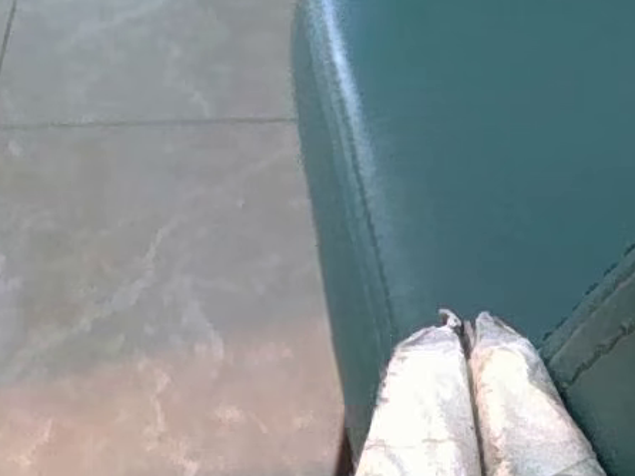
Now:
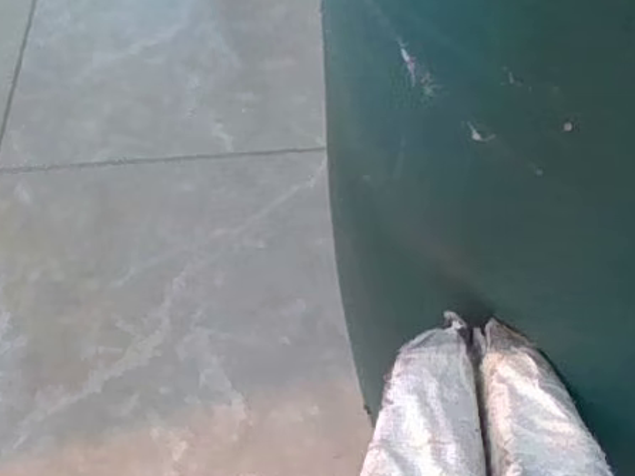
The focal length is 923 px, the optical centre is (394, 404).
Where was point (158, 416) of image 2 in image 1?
[143, 353]
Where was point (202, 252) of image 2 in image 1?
[184, 208]
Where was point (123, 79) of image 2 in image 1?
[109, 46]
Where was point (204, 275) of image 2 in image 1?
[185, 229]
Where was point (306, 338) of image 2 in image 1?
[280, 288]
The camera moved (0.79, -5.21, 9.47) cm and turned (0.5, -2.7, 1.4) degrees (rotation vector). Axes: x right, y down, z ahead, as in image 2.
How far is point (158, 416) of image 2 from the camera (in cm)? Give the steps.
Match in image 1: (143, 353)
Lens distortion: small
Without the rotation = (143, 353) rotated by (-0.5, 2.7, -1.4) degrees = (188, 367)
Shift in y = 367 - 416 = -49 px
Pixels from centre = 367 - 404 = -37 px
Depth = (focal length × move down - pixels from centre × move ahead) / shift = (923 × (-5.21) - (-37) × 9.47) / (-49) = (-4808.83 - (-350.39)) / (-49) = -4458.44 / (-49) = 91.0 cm
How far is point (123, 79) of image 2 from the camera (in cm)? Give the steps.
Match in image 1: (109, 46)
Lens distortion: small
Without the rotation = (109, 46) rotated by (-0.5, 2.7, -1.4) degrees = (148, 66)
Shift in x = 148 - 123 = 25 px
Pixels from centre = 148 - 394 = -246 px
Depth = (focal length × move right - pixels from centre × move ahead) / shift = (923 × 0.79 - (-246) × 9.47) / 25 = (729.17 - (-2329.62)) / 25 = 3058.79 / 25 = 122.4 cm
